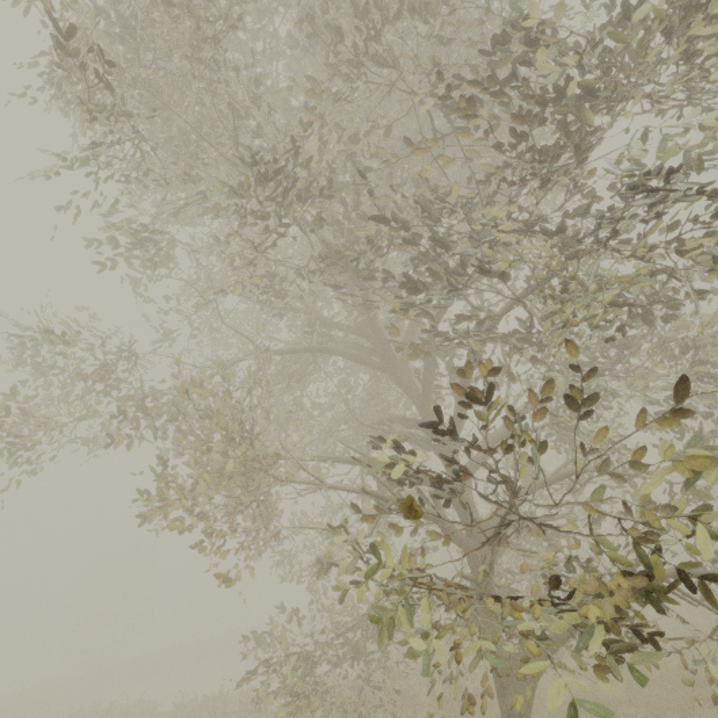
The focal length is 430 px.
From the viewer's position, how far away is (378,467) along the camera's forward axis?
3.75 meters

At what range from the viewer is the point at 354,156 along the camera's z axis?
6.55 m

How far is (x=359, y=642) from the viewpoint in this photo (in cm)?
1017

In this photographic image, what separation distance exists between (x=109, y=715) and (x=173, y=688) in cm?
1709

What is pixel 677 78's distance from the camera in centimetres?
350

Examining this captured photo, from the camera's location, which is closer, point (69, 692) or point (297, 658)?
point (297, 658)

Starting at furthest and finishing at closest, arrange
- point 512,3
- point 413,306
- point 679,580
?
point 413,306, point 512,3, point 679,580

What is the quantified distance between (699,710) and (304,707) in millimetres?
8629

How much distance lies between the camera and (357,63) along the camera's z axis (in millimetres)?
5673

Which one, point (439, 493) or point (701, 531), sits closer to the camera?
point (701, 531)

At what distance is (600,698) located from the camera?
11.4m

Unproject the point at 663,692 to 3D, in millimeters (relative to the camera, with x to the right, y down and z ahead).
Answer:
(7393, 8140, 10961)

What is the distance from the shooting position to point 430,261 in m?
6.05

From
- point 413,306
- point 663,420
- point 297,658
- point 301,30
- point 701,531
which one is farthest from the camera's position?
point 297,658

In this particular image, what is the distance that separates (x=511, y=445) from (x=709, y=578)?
1437mm

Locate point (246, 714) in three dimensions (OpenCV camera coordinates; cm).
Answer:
(-354, 1109, 1353)

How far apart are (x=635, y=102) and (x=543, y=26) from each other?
1057mm

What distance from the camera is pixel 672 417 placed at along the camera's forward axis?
2.73 m

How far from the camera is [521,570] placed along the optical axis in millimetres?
3414

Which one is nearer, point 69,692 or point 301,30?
point 301,30
